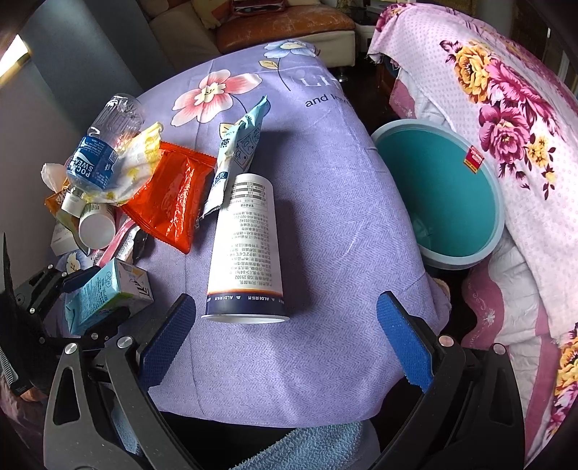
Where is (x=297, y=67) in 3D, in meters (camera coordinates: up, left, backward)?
(0.272, -0.020, -0.293)

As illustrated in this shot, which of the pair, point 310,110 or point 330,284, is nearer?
point 330,284

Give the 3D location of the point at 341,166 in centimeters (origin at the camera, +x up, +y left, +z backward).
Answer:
(6.4, -5.4, -20.3)

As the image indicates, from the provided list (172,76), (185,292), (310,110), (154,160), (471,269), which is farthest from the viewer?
(172,76)

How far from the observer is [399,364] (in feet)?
0.44

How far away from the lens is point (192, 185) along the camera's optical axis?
0.610 feet

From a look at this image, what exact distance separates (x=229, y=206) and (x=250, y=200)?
0.02 metres

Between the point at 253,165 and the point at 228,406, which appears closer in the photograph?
the point at 228,406

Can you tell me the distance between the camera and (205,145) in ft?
0.84

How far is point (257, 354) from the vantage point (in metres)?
0.16

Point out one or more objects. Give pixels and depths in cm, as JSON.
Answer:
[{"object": "purple floral cloth", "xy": [325, 224], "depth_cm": 18.6}]

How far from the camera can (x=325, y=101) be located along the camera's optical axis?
238mm

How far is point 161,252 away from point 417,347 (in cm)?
23.1

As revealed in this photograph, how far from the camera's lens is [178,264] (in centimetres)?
19.8

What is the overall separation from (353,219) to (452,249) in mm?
316

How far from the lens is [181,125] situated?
289mm

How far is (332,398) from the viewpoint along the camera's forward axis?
0.14 meters

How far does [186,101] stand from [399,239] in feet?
1.30
